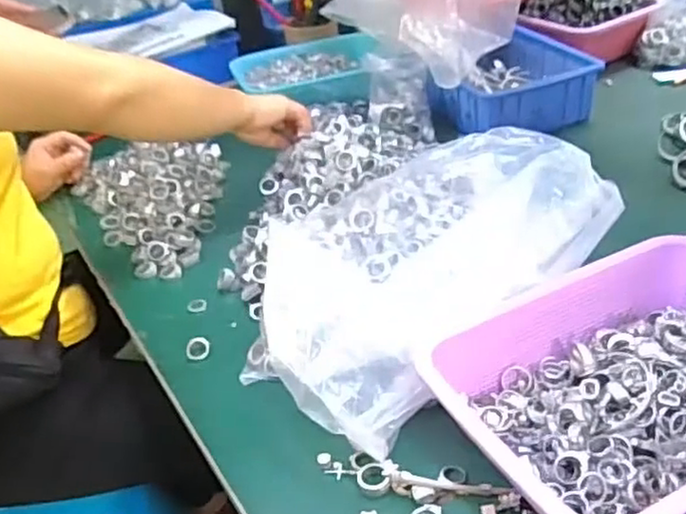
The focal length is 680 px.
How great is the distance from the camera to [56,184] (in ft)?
3.322

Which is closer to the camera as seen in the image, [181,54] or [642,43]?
[642,43]

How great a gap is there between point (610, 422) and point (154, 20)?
112.6 centimetres

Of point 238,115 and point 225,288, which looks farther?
point 238,115

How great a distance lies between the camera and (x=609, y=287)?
57.6 cm

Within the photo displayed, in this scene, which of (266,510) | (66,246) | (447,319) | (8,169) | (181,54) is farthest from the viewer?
(181,54)

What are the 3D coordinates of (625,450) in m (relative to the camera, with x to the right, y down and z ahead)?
(0.206, 0.141, 0.465)

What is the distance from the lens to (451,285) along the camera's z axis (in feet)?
1.950

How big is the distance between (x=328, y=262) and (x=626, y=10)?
0.805 metres

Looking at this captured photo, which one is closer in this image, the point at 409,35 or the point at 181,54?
the point at 409,35

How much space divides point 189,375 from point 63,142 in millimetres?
512

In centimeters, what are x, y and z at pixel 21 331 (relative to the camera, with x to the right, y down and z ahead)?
(-37.7, 9.0, 82.5)

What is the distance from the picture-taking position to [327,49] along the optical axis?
1221mm

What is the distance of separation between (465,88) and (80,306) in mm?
610

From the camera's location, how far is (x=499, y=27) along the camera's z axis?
1064 millimetres

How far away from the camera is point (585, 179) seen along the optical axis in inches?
24.56

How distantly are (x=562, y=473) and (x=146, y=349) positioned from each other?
418 mm

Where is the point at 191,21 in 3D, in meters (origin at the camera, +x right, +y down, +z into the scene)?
(-0.266, -0.415, 1.285)

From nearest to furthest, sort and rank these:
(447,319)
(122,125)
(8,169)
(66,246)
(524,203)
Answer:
(447,319) < (524,203) < (122,125) < (8,169) < (66,246)

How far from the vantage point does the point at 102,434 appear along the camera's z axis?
0.872 meters

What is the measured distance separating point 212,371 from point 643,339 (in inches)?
15.41

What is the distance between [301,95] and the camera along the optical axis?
1102 mm

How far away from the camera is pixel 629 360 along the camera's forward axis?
1.709 ft
